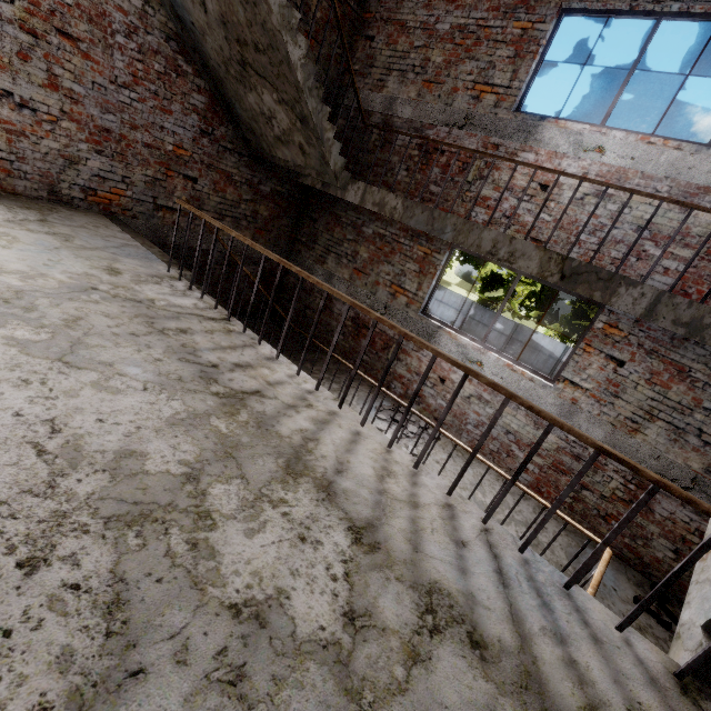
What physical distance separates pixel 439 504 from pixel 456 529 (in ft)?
0.58

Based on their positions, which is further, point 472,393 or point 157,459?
point 472,393

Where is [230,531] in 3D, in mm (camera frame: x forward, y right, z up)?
(1560, -548, -772)

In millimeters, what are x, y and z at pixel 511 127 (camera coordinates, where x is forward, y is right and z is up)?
(5586, 2453, 3587)

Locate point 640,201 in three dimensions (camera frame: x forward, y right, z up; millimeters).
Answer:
(4770, 3823, 2064)

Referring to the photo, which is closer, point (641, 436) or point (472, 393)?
point (641, 436)

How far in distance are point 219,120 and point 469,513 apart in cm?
689

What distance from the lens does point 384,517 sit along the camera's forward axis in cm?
197

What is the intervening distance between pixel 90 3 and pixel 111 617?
6.43 meters

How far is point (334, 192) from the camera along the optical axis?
5.73 m

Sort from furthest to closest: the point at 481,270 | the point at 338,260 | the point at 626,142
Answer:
the point at 481,270 > the point at 338,260 > the point at 626,142

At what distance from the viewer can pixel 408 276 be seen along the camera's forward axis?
686 cm

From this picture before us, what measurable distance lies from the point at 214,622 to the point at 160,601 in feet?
0.66

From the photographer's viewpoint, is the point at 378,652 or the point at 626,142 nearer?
the point at 378,652

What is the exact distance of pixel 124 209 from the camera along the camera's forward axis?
561 cm

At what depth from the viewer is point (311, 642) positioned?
1.29 metres

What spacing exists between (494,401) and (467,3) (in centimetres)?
656

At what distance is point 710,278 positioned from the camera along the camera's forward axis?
4449 mm

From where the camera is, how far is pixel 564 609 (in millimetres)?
1854

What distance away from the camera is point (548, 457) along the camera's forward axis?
5.72 metres

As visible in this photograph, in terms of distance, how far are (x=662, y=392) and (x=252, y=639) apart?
579cm

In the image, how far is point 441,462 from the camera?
19.2 feet

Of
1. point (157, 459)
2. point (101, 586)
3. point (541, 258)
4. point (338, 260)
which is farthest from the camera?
point (338, 260)
